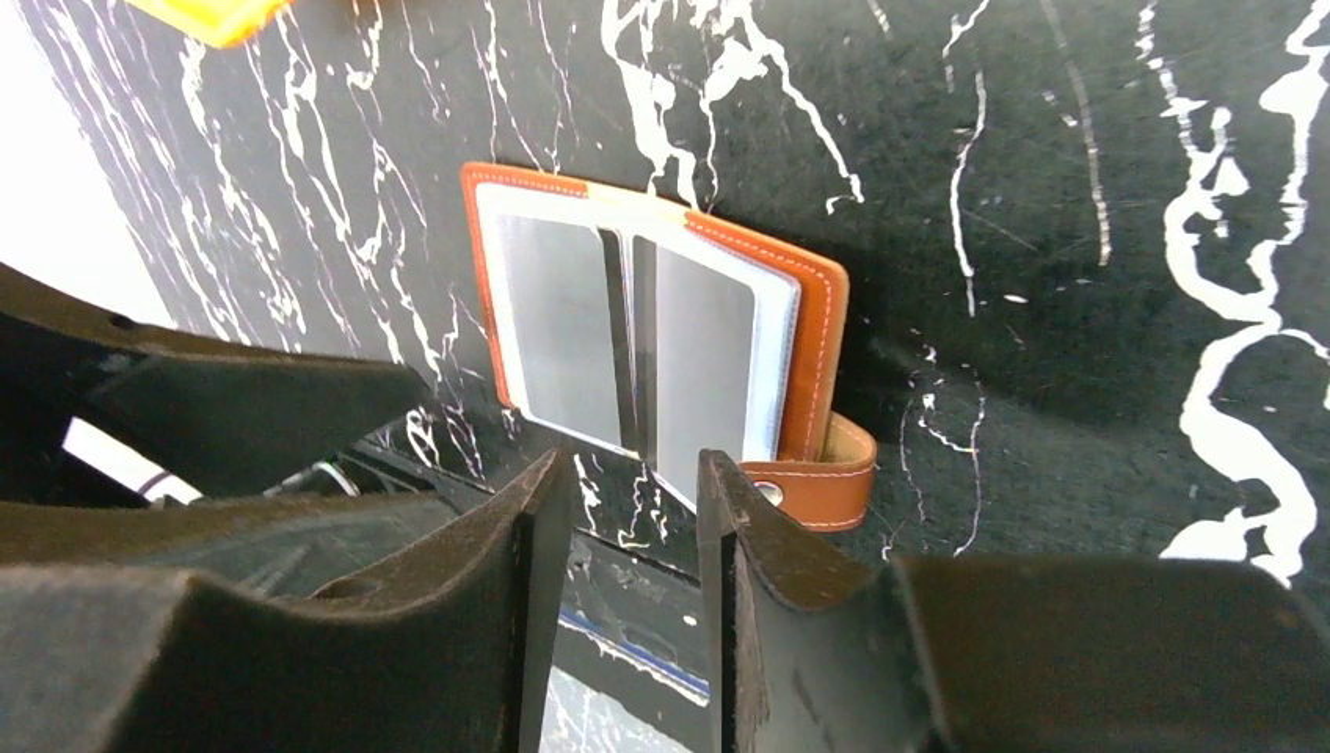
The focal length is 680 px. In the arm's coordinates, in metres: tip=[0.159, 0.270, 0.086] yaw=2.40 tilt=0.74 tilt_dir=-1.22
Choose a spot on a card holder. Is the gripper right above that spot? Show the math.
Card holder: at (607, 275)
Spot straight below the gripper: (757, 369)
Offset right in the image ≈ -0.064 m
Offset up in the image ≈ 0.006 m
Image right, in the arm's axes = (cos(yaw), sin(yaw)) = (cos(2.40), sin(2.40)) = (-0.737, 0.675)
Image up, in the arm's axes = (-sin(yaw), cos(yaw)) = (-0.675, -0.737)
Move = offset right × image right + offset up × image up = -0.064 × (-0.737, 0.675) + 0.006 × (-0.675, -0.737) = (0.043, -0.048) m
Target = tip + move = (0.159, 0.270) + (0.043, -0.048) = (0.202, 0.222) m
Length of the move = √(0.043² + (-0.048)²) = 0.064 m
Lined up (within 0.02 m)? 0.064 ≥ 0.02, so no
